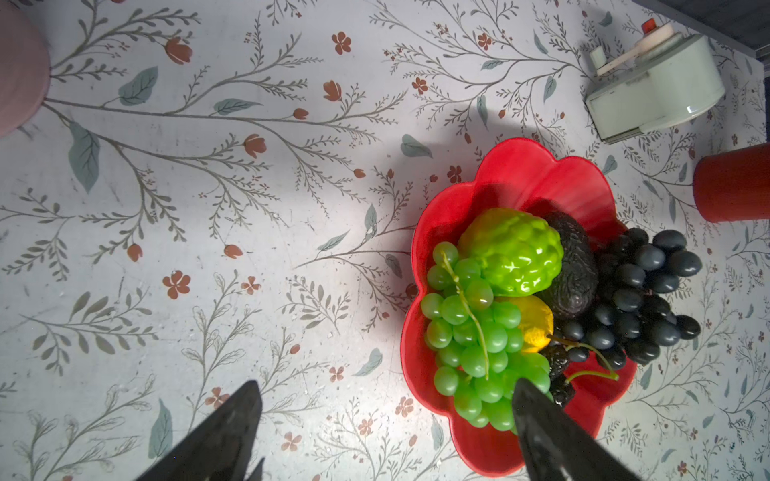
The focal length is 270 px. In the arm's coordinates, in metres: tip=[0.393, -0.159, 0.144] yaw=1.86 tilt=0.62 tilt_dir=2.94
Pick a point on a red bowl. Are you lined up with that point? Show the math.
Red bowl: pixel (522, 179)
Spot straight below the gripper: (330, 320)
Offset right in the image ≈ 0.165 m
Offset up in the image ≈ 0.113 m
Image right, in the arm's axes = (cos(yaw), sin(yaw)) = (cos(1.86), sin(1.86)) = (-0.285, 0.958)
Image up, in the arm's axes = (-sin(yaw), cos(yaw)) = (-0.958, -0.285)
Move = offset right × image right + offset up × image up = 0.165 × (-0.285, 0.958) + 0.113 × (-0.958, -0.285) = (-0.155, 0.126) m
New position = tip + move = (0.393, -0.159) + (-0.155, 0.126) = (0.238, -0.033) m
Distance to move = √((-0.155)² + 0.126²) = 0.200 m
Lined up (within 0.02 m)? 0.200 ≥ 0.02, so no
